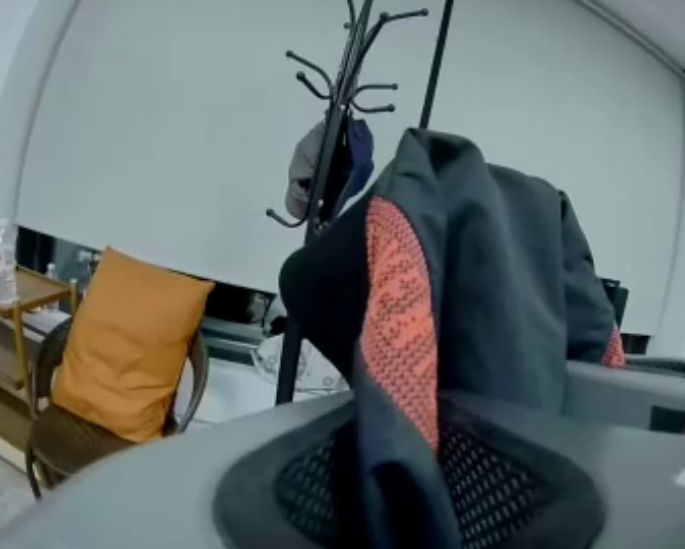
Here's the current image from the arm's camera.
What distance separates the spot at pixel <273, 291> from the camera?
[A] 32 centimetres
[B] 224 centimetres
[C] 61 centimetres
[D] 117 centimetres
[D] 117 centimetres

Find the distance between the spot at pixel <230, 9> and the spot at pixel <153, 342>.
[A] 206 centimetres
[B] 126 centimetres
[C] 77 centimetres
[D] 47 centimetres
[B] 126 centimetres

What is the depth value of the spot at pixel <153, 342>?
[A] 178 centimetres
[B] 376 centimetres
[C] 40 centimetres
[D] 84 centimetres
[D] 84 centimetres

